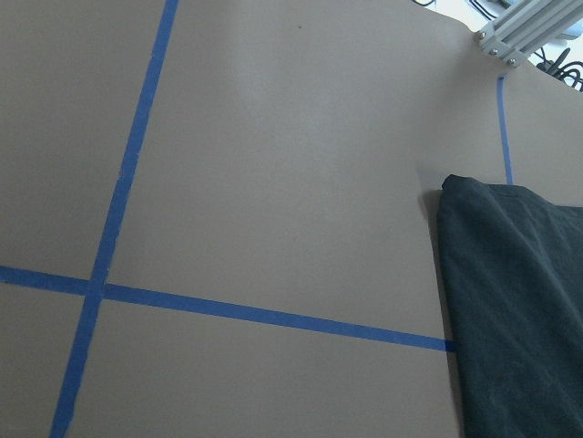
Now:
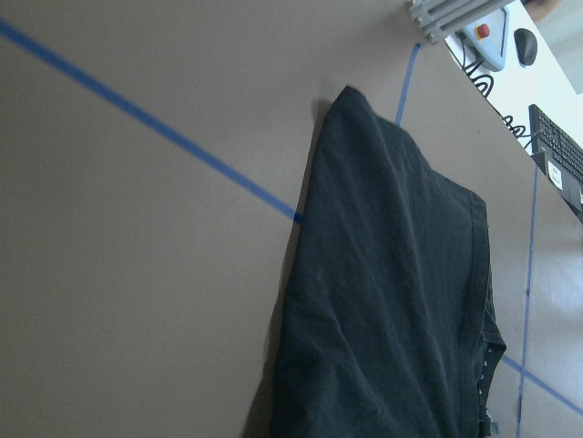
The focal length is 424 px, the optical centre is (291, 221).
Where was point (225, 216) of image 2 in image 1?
[383, 381]
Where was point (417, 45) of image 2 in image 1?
[500, 78]
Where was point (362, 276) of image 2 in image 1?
[533, 376]
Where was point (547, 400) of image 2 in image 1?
out of view
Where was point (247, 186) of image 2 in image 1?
[392, 336]
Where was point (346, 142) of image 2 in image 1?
[471, 237]
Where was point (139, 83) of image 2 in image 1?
[266, 285]
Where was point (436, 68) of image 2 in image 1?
[526, 91]
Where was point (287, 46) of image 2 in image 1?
[379, 162]
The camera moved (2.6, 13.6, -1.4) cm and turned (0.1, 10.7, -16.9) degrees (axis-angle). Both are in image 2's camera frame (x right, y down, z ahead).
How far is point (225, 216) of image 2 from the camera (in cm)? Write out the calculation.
In image 1: (383, 381)
Lens distortion: small
With the camera's turn undone = (383, 381) rotated by (-0.1, -10.7, 16.9) degrees = (254, 388)
Disparity in y = 388 - 216 = 172 px
Pixels from centre = 388 - 221 = 167 px
Depth = (focal length * move down - pixels from centre * move ahead) / disparity = (424 * 13.6 - 167 * (-1.4)) / 172 = (5766.4 - (-233.8)) / 172 = 6000.2 / 172 = 34.9 cm
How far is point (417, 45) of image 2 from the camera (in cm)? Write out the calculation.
In image 1: (500, 78)
Lens distortion: small
With the camera's turn undone = (500, 78) rotated by (-0.1, -10.7, 16.9) degrees = (439, 140)
Disparity in y = 140 - 45 = 95 px
Pixels from centre = 140 - 221 = -81 px
Depth = (focal length * move down - pixels from centre * move ahead) / disparity = (424 * 13.6 - (-81) * (-1.4)) / 95 = (5766.4 - 113.4) / 95 = 5653 / 95 = 59.5 cm
